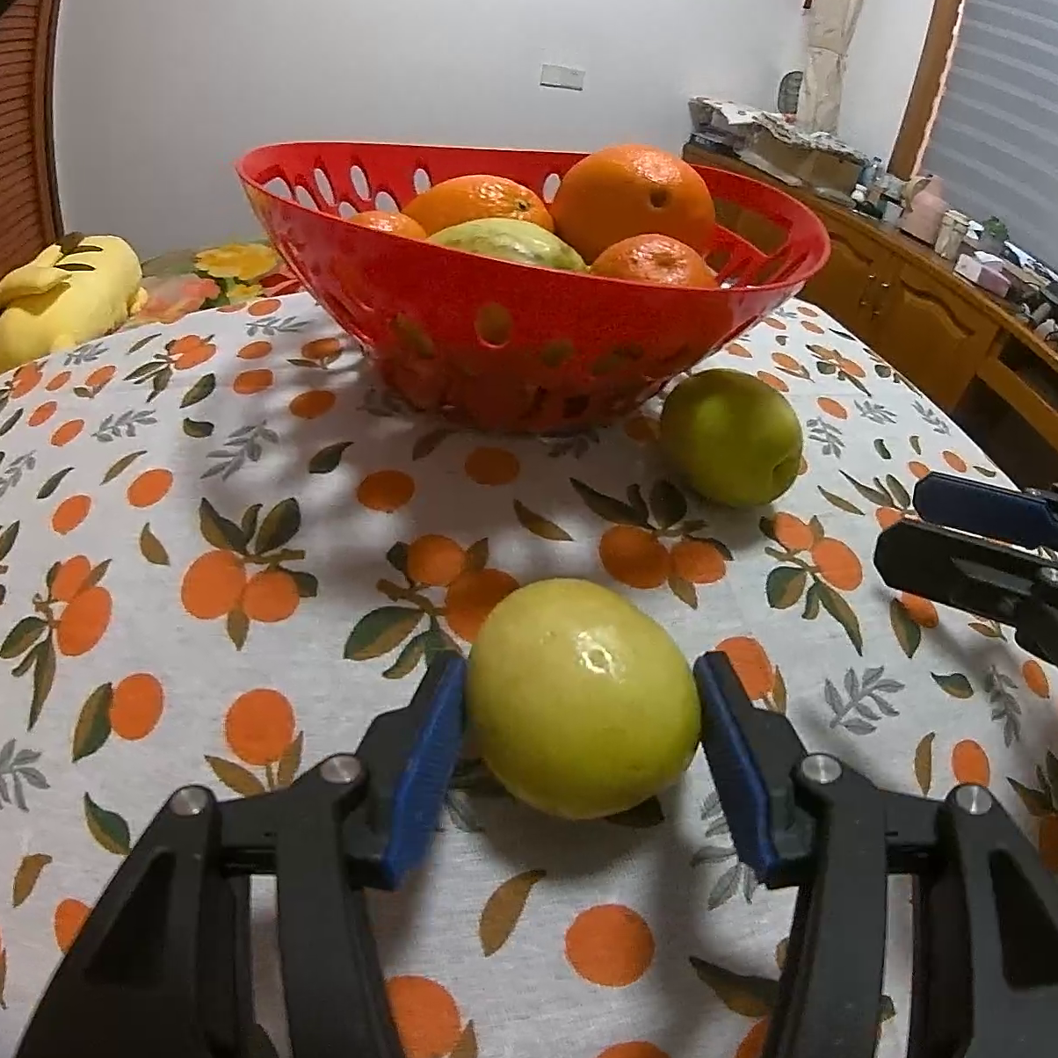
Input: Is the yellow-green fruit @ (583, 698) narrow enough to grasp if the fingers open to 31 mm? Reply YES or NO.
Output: NO
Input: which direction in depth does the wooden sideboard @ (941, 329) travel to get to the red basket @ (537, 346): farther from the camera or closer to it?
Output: closer
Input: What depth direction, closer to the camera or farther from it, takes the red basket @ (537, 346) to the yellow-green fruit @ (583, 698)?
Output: closer
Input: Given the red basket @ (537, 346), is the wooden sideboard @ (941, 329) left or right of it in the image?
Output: right
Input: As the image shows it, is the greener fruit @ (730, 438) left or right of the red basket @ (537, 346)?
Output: right
